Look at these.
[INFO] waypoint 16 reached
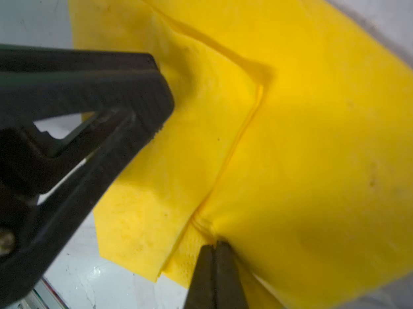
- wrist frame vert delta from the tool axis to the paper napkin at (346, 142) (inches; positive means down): -2
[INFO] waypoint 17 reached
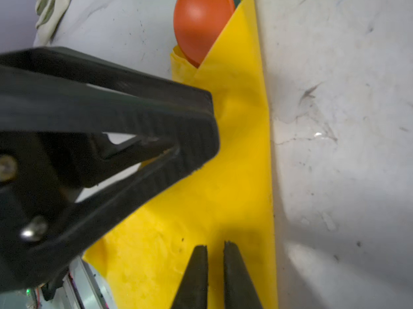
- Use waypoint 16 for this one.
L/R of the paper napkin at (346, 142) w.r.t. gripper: right
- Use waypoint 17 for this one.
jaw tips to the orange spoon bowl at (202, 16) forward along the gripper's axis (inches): 3
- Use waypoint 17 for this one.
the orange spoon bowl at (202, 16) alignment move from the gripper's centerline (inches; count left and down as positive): [+0, -3]
